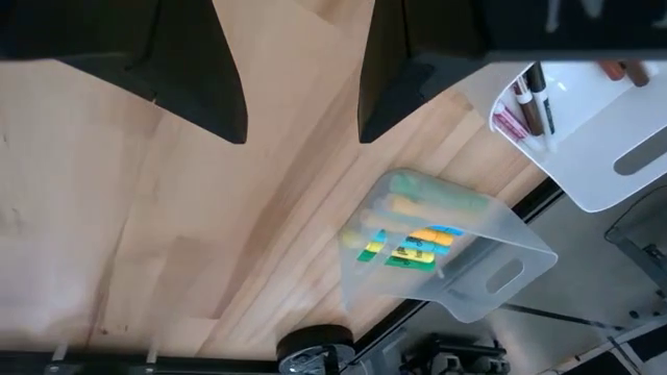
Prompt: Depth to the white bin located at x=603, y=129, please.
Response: Approx. 314 millimetres.

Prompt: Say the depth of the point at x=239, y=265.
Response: Approx. 384 millimetres.

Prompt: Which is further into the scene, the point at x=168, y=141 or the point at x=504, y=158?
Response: The point at x=504, y=158.

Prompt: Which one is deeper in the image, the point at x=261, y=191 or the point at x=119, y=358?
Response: The point at x=119, y=358.

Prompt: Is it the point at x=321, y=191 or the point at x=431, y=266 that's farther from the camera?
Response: The point at x=431, y=266.

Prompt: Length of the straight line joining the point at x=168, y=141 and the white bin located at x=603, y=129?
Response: Approx. 388 millimetres.

